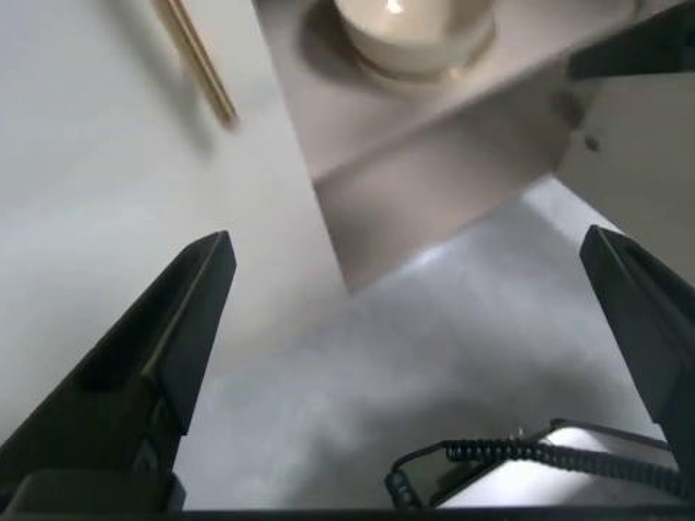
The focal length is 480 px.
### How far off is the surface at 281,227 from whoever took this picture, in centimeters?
Its depth is about 36.8 cm.

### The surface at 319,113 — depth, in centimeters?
It's about 40.9 cm away.

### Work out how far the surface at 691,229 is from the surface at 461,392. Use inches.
Approximately 15.4 in.

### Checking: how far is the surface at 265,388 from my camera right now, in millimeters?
About 731 mm from the camera.

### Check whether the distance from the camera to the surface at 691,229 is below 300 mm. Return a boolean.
False

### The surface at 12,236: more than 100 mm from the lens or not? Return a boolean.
True

